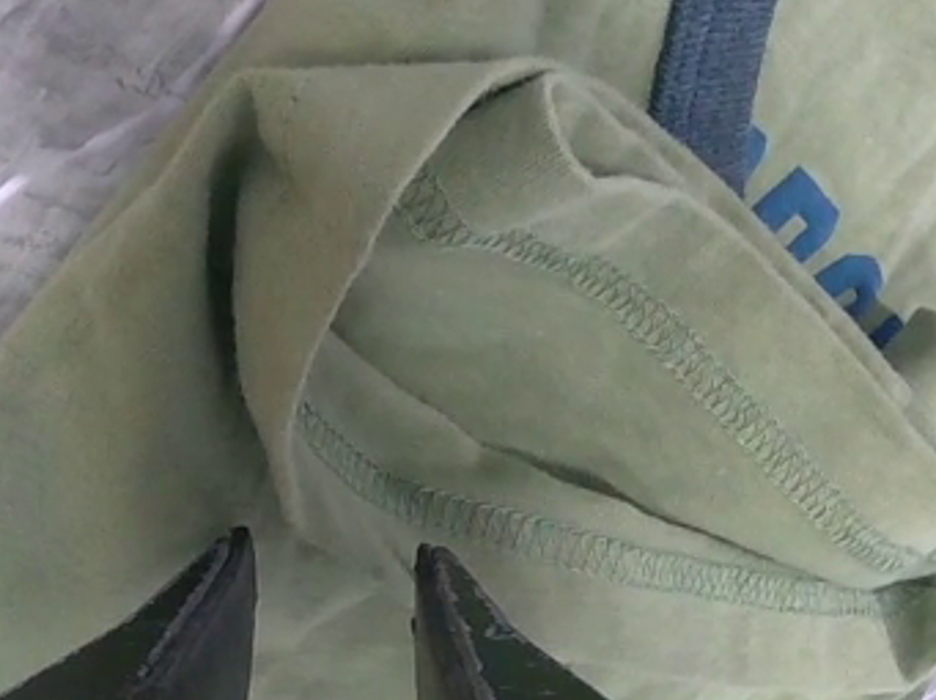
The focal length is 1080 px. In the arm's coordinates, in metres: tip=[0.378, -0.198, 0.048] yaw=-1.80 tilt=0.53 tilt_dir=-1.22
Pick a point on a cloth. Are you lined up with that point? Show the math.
Cloth: at (418, 292)
Going straight down, the gripper lands at: (305, 522)
Gap right in the picture ≈ 0.021 m
Gap up in the picture ≈ 0.030 m
Picture right, in the arm's axes = (cos(yaw), sin(yaw)) = (cos(-1.80), sin(-1.80)) = (-0.227, -0.974)
Picture up, in the arm's axes = (-sin(yaw), cos(yaw)) = (0.974, -0.227)
Move = gap right * picture right + gap up * picture up = 0.021 * (-0.227, -0.974) + 0.030 * (0.974, -0.227) = (0.024, -0.027) m
New position = tip + move = (0.378, -0.198) + (0.024, -0.027) = (0.402, -0.225) m
Distance to move = sqrt(0.024^2 + (-0.027)^2) = 0.036 m
Lined up (within 0.02 m)? 0.036 >= 0.02, so no
